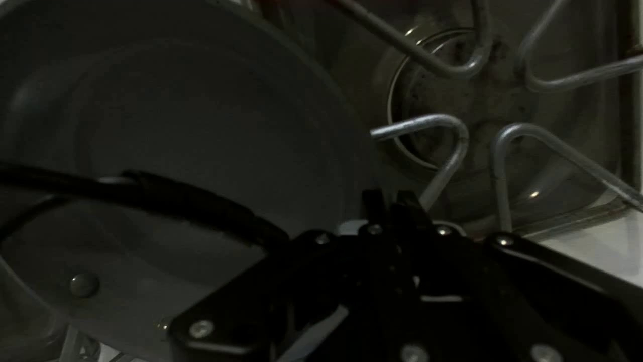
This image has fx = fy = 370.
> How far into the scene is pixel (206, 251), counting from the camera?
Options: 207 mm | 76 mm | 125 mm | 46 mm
207 mm
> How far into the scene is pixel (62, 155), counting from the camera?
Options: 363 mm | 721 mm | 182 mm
182 mm
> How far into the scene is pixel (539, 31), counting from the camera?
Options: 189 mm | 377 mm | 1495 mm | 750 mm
189 mm
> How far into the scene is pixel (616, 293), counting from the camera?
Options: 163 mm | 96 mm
96 mm
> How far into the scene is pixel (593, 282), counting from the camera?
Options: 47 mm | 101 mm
101 mm
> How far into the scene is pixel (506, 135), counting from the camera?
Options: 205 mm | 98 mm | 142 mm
205 mm
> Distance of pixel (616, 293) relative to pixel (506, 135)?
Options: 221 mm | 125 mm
125 mm
